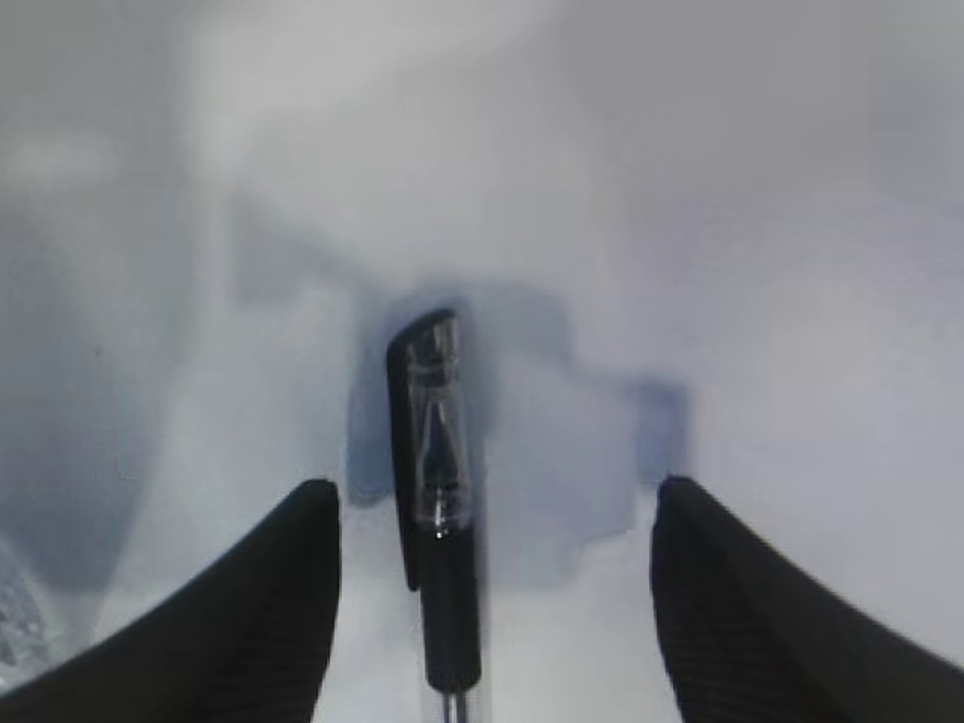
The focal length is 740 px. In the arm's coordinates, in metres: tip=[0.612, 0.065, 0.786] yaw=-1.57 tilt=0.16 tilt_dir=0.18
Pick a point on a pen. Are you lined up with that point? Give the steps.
Pen: pixel (430, 455)
Where the gripper would land: (497, 502)
Error right in the picture ≈ -0.011 m
Error up in the picture ≈ 0.011 m
Picture right, in the arm's axes = (cos(yaw), sin(yaw)) = (cos(-1.57), sin(-1.57)) = (0.001, -1.000)
Picture up, in the arm's axes = (-sin(yaw), cos(yaw)) = (1.000, 0.001)
Move = error right · picture right + error up · picture up = -0.011 · (0.001, -1.000) + 0.011 · (1.000, 0.001) = (0.011, 0.011) m
Target = tip + move = (0.612, 0.065) + (0.011, 0.011) = (0.623, 0.076) m
Distance to move = √(0.011² + 0.011²) = 0.016 m
Lined up (within 0.02 m)? 0.016 < 0.02, so yes
